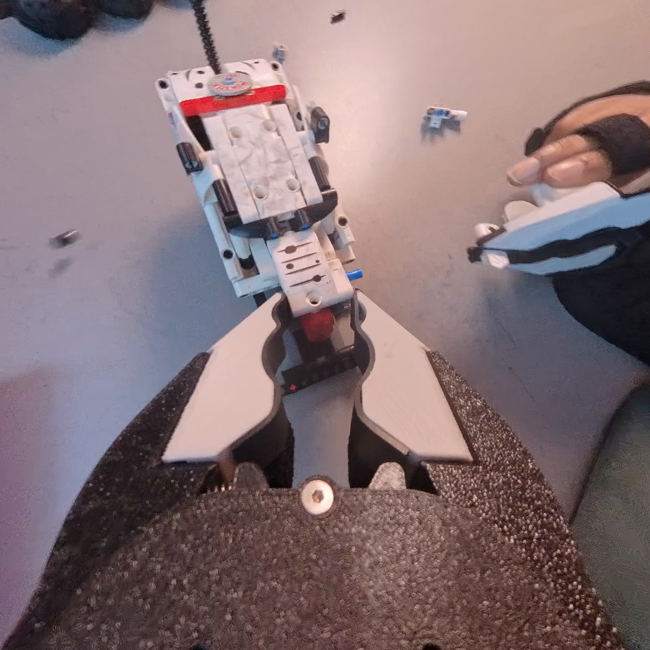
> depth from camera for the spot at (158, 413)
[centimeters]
About 7.3 cm from the camera.
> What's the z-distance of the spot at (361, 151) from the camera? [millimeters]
Maybe 245 mm.
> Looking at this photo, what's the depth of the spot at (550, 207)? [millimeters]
About 153 mm.
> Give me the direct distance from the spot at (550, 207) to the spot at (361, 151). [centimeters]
approx 15.9 cm
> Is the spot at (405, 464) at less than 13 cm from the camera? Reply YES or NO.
YES
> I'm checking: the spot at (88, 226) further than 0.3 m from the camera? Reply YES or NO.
NO
